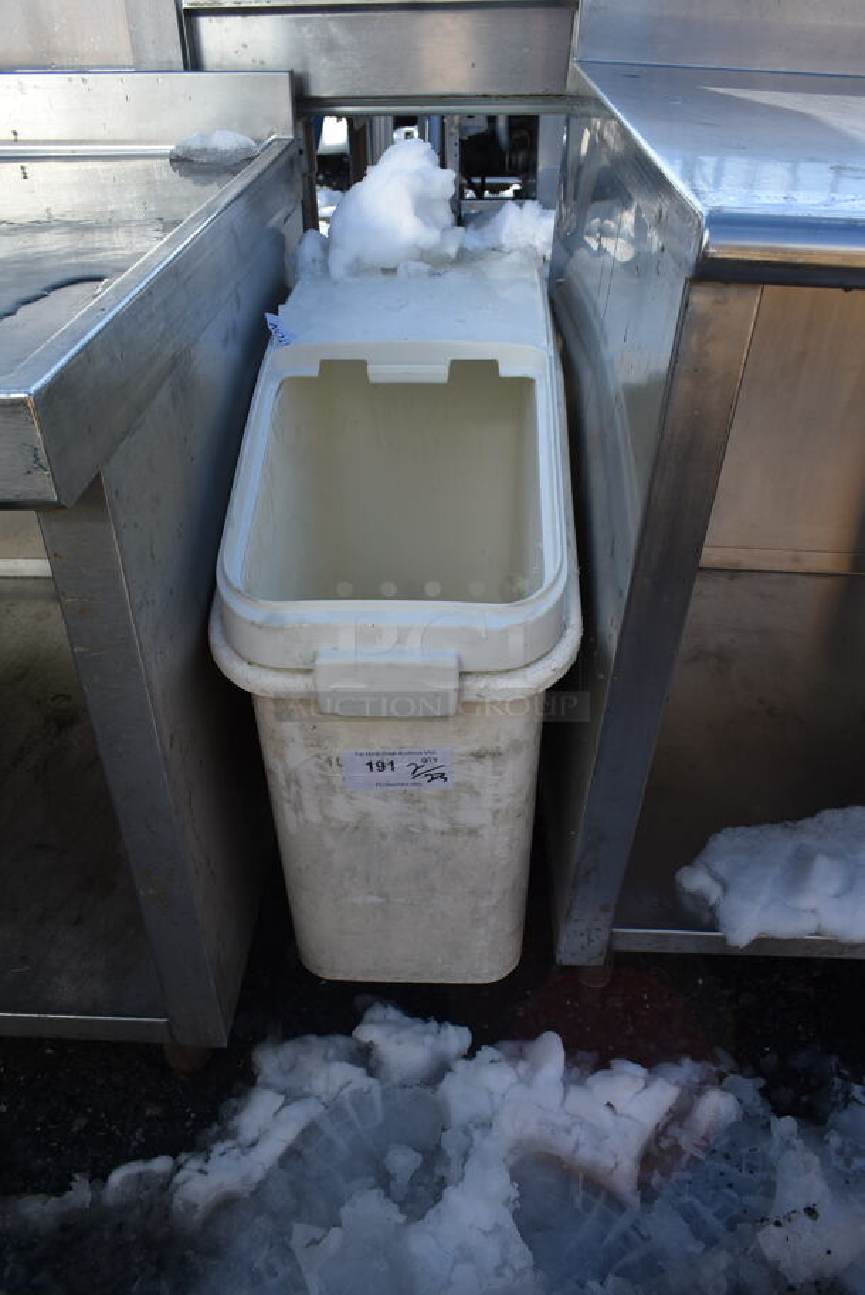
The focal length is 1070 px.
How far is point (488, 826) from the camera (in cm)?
106.0
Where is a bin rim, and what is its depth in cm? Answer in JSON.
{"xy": [468, 680], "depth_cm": 93.2}
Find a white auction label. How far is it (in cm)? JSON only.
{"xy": [396, 769], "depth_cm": 100.7}
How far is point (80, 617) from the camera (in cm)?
83.3
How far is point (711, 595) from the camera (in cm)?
122.8
